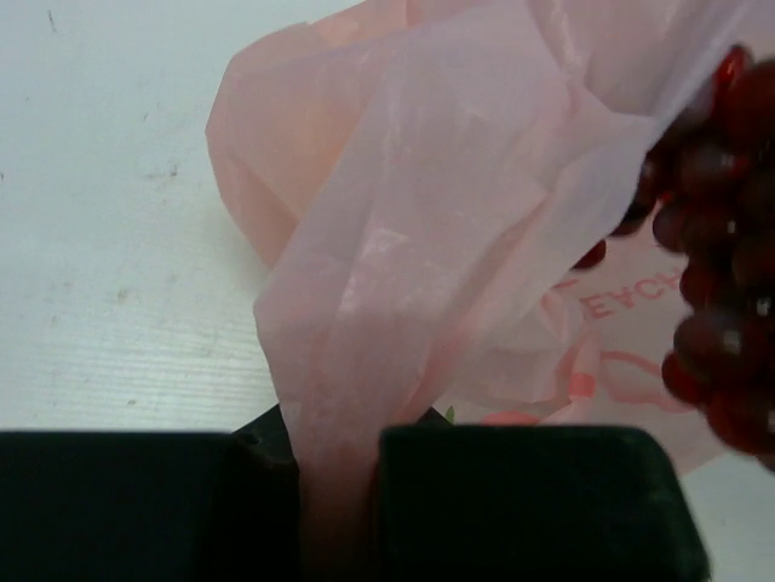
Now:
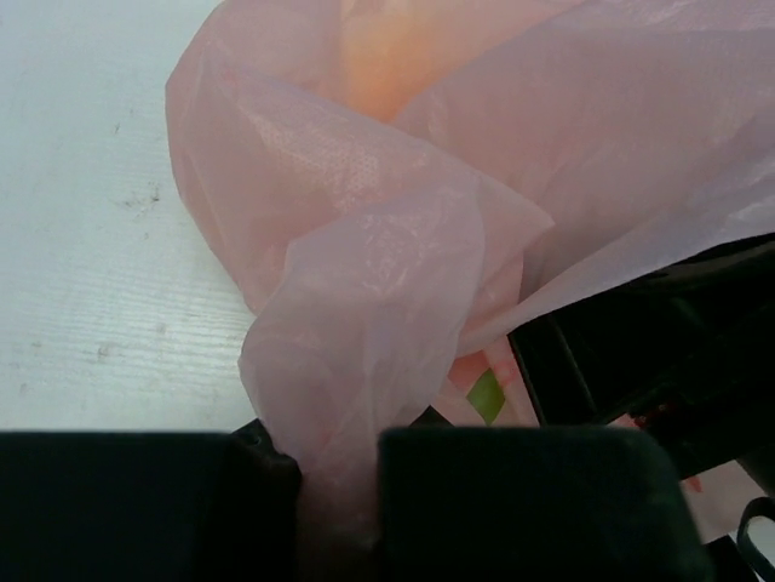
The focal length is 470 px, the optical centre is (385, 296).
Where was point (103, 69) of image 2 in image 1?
[137, 70]
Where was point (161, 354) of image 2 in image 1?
[171, 298]
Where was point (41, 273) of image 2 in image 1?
[75, 226]
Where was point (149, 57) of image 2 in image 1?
[175, 63]
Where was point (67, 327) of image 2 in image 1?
[93, 271]
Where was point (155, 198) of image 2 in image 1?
[174, 172]
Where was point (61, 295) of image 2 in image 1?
[90, 245]
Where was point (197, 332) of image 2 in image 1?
[203, 282]
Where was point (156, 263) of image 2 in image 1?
[172, 225]
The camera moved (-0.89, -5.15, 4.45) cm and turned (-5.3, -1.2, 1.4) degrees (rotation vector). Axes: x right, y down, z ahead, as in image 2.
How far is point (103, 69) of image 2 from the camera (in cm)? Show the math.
Match in image 1: (137, 70)
Lens distortion: small
Corrected for the turn = (137, 70) rotated by (5.3, 1.2, -1.4) degrees = (131, 23)
Disparity in y = 23 - 69 = -46 px
Pixels from centre = 23 - 296 = -273 px
Depth = (focal length * move down - pixels from centre * move ahead) / disparity = (470 * (-5.15) - (-273) * 4.45) / (-46) = (-2420.5 - (-1214.85)) / (-46) = -1205.65 / (-46) = 26.2 cm
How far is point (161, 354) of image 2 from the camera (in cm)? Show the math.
Match in image 1: (171, 298)
Lens distortion: small
Corrected for the turn = (171, 298) rotated by (5.3, 1.2, -1.4) degrees = (182, 260)
Disparity in y = 260 - 354 = -94 px
Pixels from centre = 260 - 296 = -36 px
Depth = (focal length * move down - pixels from centre * move ahead) / disparity = (470 * (-5.15) - (-36) * 4.45) / (-94) = (-2420.5 - (-160.2)) / (-94) = -2260.3 / (-94) = 24.0 cm
